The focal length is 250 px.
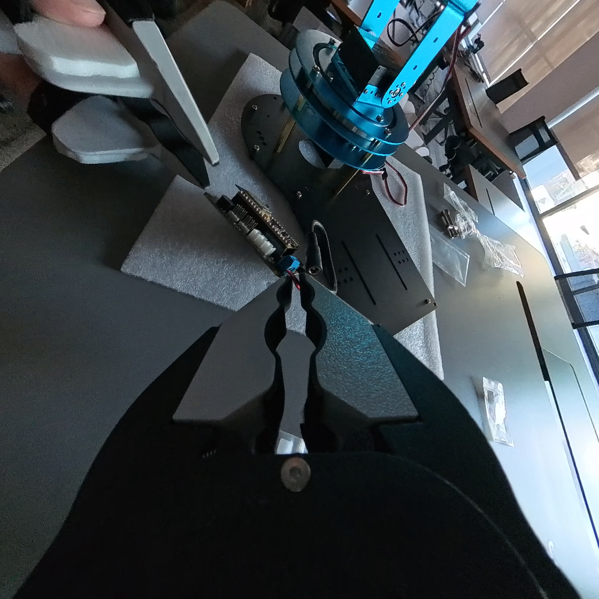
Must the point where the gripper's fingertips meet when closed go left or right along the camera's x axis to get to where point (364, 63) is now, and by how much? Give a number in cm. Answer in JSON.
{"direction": "right", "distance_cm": 5.0}

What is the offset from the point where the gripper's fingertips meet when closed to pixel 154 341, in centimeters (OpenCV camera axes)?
(-8.2, 3.7, -0.9)

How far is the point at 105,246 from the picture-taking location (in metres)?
0.15

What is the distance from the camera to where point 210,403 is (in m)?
0.07

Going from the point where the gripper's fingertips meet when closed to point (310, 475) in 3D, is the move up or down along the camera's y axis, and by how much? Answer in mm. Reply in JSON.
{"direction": "down", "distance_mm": 49}

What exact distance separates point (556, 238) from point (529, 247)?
3975 mm

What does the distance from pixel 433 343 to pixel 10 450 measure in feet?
0.98

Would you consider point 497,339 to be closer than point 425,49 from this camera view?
No

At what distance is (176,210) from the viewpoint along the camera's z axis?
178 millimetres

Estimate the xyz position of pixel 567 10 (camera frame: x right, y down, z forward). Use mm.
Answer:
(4167, -4508, 3915)

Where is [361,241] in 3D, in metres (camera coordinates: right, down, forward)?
(0.062, -0.058, 0.253)

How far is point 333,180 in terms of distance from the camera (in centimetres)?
26.8

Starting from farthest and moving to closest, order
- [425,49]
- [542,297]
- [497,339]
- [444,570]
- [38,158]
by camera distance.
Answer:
[542,297] > [497,339] > [425,49] > [38,158] > [444,570]

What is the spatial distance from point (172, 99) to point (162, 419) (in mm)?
151

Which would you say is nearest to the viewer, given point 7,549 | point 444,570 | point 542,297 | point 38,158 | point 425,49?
point 444,570

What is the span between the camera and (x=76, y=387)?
122 mm

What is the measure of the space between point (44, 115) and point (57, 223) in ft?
0.19

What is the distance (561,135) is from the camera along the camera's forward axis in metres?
3.44

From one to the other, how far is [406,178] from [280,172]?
0.23 meters

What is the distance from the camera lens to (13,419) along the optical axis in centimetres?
10.8

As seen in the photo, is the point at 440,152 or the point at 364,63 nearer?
the point at 364,63

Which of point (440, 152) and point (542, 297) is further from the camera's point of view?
point (440, 152)

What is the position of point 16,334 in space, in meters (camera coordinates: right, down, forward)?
(-0.134, 0.017, 0.119)

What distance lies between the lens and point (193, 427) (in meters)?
0.06

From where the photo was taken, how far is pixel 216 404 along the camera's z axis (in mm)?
68

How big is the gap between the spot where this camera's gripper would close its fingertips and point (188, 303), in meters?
0.07

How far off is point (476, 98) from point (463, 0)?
11.026 ft
